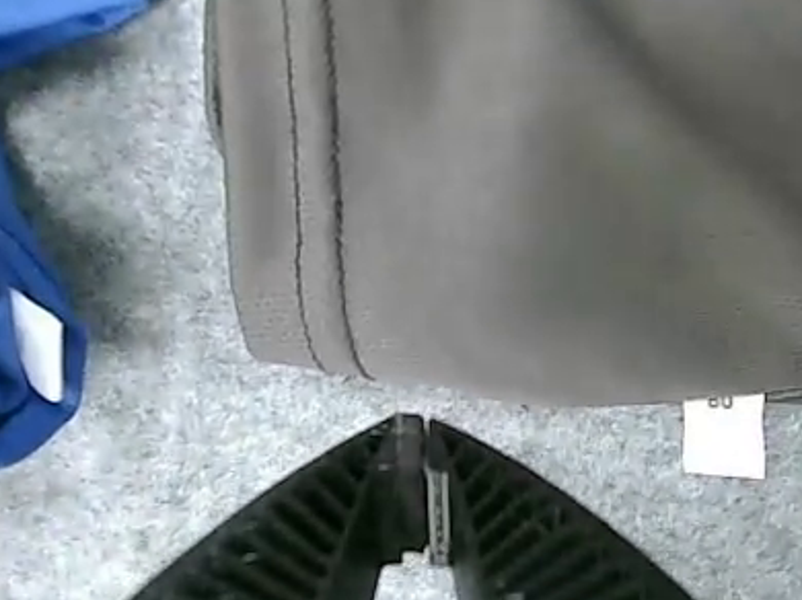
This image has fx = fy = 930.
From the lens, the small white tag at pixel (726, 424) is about 18.3 cm away.
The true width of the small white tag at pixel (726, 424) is 1.5 cm.
